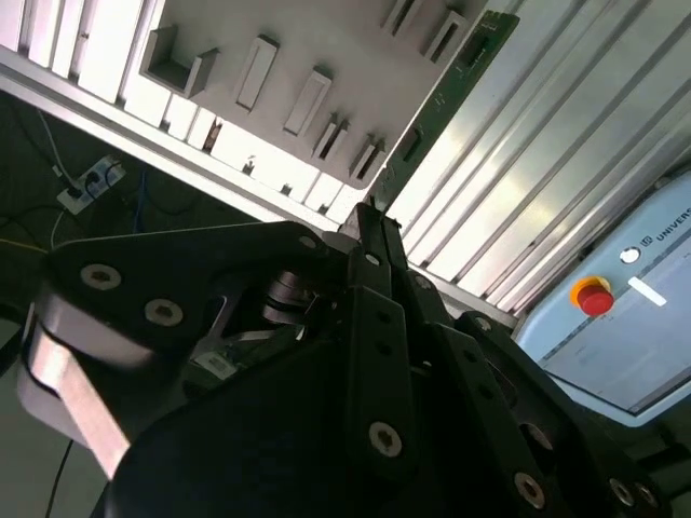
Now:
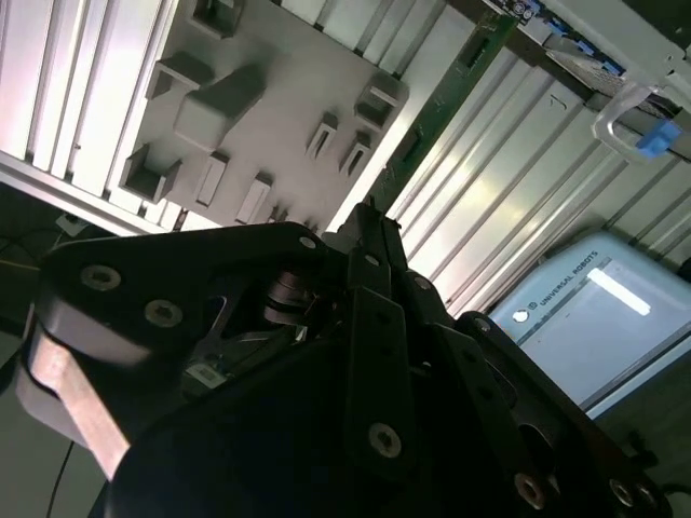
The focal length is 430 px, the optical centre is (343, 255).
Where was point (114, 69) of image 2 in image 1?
out of view
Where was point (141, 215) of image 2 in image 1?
[164, 129]
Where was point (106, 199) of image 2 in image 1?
[121, 107]
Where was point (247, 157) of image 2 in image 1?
[302, 43]
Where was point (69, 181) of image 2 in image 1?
[75, 83]
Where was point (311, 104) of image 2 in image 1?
out of view
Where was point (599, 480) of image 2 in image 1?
on the gripper
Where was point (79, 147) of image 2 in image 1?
[86, 36]
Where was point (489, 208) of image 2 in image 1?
[598, 117]
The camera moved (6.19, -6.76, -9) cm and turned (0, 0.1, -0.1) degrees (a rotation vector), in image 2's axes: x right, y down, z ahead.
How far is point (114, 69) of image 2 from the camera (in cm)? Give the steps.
Same point in image 1: out of view, so can't triangulate
Depth by eye ≈ 38.6 cm
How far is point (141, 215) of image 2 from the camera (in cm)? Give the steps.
Same point in image 1: (164, 129)
Lens distortion: small
With the camera's turn undone = (164, 129) rotated by (0, -0.1, 0.1) degrees = (163, 129)
Parallax in y = 129 - 215 = -86 px
Pixels from centre = 129 - 255 = -126 px
Depth = (focal length · move down - pixels from centre · move ahead) / parallax = (430 · (-6.76) - (-126) · (-9)) / (-86) = (-2906.8 - 1134) / (-86) = -4040.8 / (-86) = 47.0 cm
